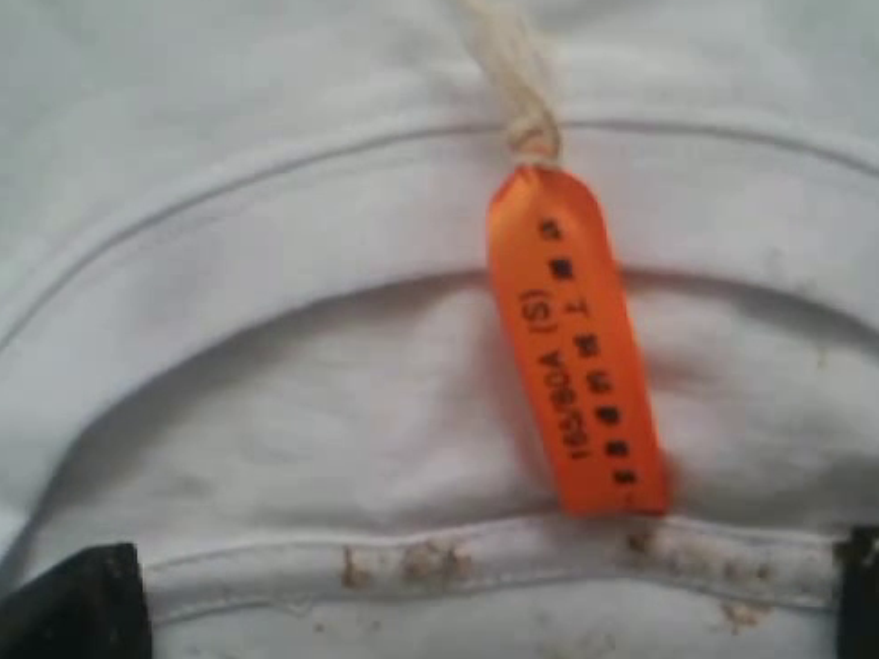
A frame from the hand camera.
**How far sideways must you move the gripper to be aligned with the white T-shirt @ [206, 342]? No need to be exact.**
left 4 cm

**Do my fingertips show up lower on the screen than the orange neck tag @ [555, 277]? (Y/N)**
Y

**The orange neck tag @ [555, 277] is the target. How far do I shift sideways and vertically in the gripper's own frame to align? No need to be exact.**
right 1 cm, then up 4 cm

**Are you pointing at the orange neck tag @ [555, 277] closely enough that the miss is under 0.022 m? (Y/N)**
N

